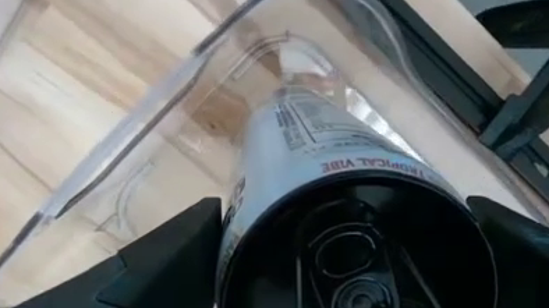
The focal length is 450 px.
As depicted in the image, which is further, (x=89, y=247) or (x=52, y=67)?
(x=89, y=247)

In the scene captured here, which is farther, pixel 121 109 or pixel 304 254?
pixel 121 109

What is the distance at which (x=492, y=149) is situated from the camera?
229 mm

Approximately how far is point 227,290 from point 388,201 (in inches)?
1.33

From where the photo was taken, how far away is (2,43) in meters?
0.227

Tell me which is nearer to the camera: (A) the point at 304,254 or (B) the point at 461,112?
(A) the point at 304,254

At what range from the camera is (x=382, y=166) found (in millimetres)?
82

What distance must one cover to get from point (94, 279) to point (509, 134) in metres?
0.213

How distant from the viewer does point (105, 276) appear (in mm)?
69

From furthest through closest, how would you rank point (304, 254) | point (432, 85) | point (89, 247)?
point (89, 247) → point (432, 85) → point (304, 254)

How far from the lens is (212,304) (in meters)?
0.101

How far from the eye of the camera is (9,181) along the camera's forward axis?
243 millimetres

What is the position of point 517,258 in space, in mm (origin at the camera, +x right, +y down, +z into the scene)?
(44, 19, 80)

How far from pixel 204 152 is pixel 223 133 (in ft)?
0.049

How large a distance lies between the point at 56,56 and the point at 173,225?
0.177 meters

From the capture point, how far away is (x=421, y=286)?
8.6cm

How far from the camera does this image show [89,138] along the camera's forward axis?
23.9 cm

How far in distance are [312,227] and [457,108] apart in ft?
0.583

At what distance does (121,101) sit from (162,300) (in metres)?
0.179

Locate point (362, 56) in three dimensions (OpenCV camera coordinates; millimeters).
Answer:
(47, -51, 235)

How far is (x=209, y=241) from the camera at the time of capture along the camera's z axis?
0.308ft

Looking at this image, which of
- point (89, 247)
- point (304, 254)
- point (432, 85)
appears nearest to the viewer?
point (304, 254)

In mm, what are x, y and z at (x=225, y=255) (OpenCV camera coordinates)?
(-9, 19, 86)
